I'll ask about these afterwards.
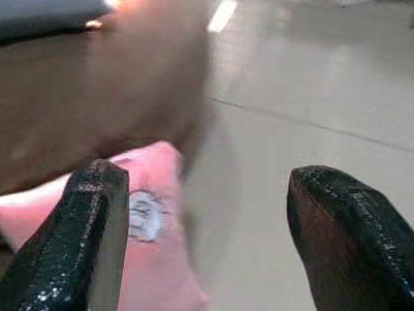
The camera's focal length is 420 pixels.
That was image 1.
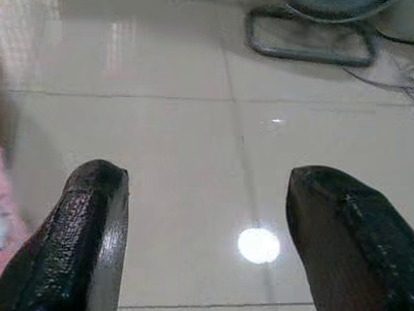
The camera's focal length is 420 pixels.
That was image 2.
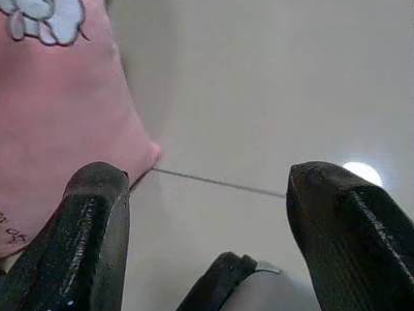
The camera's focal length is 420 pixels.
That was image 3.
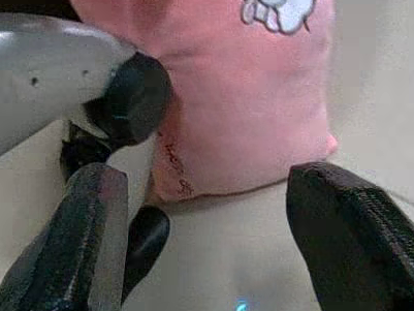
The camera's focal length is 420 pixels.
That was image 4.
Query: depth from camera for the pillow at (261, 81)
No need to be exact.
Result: 42cm
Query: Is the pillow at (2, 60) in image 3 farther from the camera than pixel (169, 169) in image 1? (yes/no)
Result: no
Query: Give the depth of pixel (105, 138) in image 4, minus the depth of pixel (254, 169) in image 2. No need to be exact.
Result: -58cm
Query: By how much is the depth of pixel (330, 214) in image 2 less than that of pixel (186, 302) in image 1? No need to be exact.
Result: 63cm
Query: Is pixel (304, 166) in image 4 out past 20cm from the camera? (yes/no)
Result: no
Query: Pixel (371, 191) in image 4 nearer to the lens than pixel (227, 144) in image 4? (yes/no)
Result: yes
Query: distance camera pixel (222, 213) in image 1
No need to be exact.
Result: 90cm
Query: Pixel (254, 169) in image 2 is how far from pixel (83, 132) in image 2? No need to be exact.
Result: 40cm
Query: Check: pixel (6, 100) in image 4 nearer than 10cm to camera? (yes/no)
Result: no
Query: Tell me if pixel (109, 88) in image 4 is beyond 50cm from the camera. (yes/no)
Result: no
